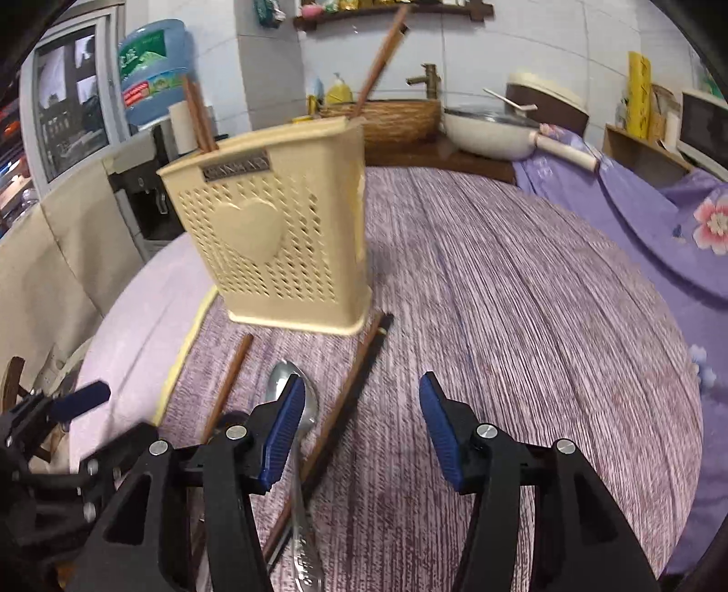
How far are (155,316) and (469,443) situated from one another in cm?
34.7

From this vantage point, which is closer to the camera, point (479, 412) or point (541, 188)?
point (479, 412)

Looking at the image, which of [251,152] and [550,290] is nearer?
[251,152]

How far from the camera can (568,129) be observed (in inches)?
22.76

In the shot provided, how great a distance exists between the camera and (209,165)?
5.45 inches

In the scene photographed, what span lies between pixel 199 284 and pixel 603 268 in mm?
519

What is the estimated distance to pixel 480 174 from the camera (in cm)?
61.0

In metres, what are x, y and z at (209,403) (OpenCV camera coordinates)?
(-0.122, 0.076, 0.188)

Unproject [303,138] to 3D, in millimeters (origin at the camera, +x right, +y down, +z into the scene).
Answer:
(-30, -85, 120)

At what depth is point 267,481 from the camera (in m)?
0.062

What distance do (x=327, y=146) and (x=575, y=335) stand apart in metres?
0.249

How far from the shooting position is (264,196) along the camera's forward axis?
5.91 inches

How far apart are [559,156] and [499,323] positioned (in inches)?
23.46

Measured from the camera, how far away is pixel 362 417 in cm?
17.7

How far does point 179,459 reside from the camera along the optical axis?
2.46 inches

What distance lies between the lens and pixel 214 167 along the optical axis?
0.139 m

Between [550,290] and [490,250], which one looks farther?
[490,250]
